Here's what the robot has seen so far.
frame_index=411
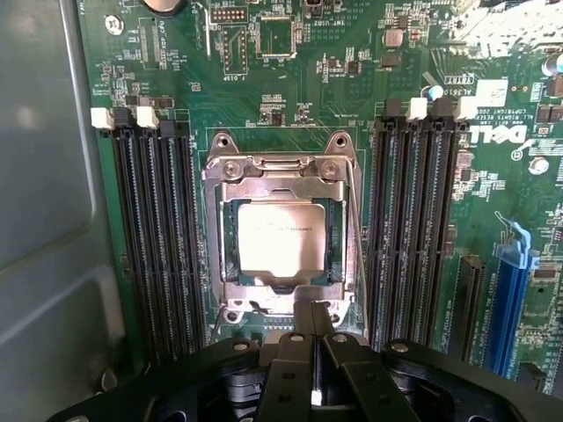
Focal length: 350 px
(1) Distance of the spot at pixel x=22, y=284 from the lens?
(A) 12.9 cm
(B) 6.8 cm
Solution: (A)
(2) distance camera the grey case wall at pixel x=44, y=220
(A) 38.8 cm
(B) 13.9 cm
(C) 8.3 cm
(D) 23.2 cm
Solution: (B)
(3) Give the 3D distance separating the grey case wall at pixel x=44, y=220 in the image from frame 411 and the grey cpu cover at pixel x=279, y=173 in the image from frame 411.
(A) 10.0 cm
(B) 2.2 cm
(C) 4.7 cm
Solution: (A)
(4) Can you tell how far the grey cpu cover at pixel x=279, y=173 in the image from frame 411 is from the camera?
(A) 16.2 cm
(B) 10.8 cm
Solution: (A)
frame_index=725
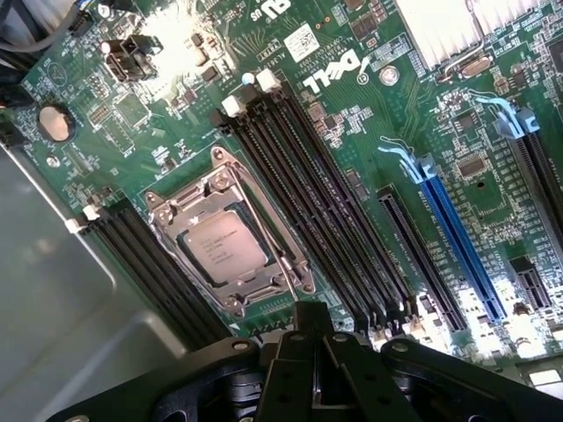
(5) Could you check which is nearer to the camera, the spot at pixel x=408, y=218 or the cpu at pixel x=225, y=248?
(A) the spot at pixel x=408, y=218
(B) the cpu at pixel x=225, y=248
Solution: (A)
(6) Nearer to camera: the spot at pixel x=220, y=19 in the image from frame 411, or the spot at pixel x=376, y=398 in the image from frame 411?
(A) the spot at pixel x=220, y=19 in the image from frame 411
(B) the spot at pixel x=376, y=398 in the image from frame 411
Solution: (B)
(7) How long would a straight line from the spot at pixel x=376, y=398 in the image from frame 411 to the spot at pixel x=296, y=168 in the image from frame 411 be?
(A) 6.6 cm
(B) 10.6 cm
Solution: (B)
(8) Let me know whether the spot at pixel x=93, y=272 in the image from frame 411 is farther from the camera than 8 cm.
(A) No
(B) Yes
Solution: (B)
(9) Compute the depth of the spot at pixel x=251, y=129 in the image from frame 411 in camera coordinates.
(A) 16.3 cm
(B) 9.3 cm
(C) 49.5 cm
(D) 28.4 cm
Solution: (A)
